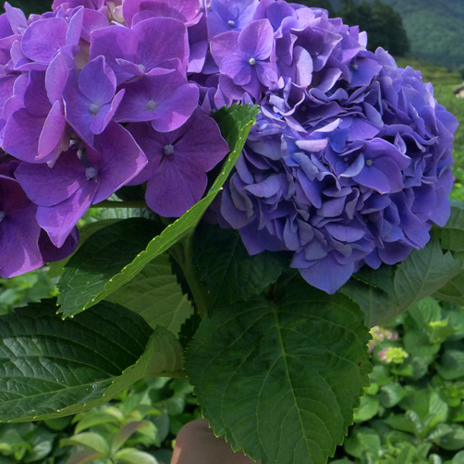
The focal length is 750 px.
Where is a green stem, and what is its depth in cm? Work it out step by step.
Position in the image: (193, 277)
Endpoints: (184, 239), (203, 315)
Span in the image = sqrt((203 - 184)**2 + (315 - 239)**2) = 78 px
Actual span ~ 5.3 cm
Depth = focal length * actual span / span in the image = 750 * 5.3 / 78 = 51.0 cm
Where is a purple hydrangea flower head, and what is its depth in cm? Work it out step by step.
Position in the image: (335, 152)
Endpoints: (283, 8), (377, 266)
Span in the image = sqrt((377 - 283)**2 + (266 - 8)**2) = 275 px
Actual span ~ 17.4 cm
Depth = focal length * actual span / span in the image = 750 * 17.4 / 275 = 47.5 cm
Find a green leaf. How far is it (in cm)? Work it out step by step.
Position in the image: (127, 265)
Endpoints: (62, 311), (258, 110)
Span in the image = sqrt((258 - 62)**2 + (311 - 110)**2) = 281 px
Actual span ~ 16.4 cm
Depth = focal length * actual span / span in the image = 750 * 16.4 / 281 = 43.8 cm
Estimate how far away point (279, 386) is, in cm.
46.4
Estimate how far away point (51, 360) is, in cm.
46.9
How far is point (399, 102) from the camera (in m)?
0.51
